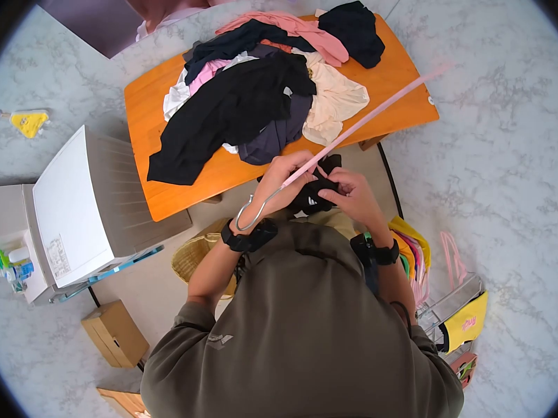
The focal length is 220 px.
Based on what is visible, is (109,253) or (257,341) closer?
(257,341)

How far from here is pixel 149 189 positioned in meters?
0.633

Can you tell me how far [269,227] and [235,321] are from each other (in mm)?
185

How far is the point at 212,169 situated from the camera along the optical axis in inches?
24.78

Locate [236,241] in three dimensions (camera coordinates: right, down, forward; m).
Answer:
(-0.070, 0.053, 0.343)

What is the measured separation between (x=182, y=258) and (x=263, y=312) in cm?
91.5

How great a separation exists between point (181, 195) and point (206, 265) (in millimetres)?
368

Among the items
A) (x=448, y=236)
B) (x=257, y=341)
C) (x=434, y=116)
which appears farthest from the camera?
(x=448, y=236)

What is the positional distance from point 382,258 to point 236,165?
46.7cm

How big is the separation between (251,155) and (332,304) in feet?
1.613

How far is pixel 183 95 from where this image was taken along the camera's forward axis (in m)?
0.541

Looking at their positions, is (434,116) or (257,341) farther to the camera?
(434,116)

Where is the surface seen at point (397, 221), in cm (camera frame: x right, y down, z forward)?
(60.6, 6.2, 98.4)

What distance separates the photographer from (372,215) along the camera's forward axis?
335 millimetres

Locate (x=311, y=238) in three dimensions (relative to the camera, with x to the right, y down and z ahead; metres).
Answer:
(0.067, 0.062, 0.445)

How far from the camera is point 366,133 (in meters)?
0.651

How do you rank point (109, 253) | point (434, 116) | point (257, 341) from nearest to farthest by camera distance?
point (257, 341)
point (109, 253)
point (434, 116)

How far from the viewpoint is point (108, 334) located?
97.9 cm

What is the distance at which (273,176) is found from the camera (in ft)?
1.011

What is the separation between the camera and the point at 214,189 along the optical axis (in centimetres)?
63.2

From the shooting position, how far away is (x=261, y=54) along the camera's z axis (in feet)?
1.825

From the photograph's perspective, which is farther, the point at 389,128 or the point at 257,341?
the point at 389,128

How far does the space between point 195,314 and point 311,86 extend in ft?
2.106
